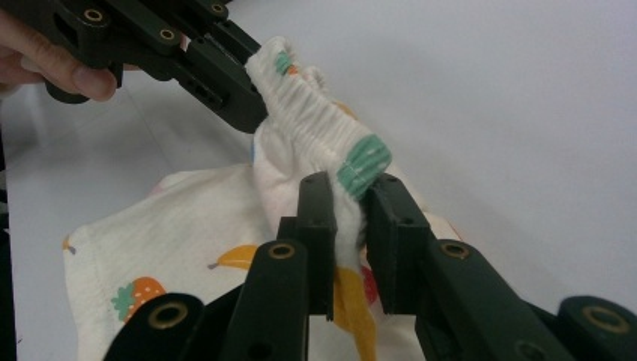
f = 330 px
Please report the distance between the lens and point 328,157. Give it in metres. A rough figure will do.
0.10 meters
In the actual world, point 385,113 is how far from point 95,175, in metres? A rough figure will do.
0.20 meters
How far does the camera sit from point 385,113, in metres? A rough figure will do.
0.20 meters
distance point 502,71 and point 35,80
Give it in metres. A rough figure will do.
0.27 meters
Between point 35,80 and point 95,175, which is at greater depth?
point 95,175
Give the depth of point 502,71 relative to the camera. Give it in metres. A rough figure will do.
0.20 meters
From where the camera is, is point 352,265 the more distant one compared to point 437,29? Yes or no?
no
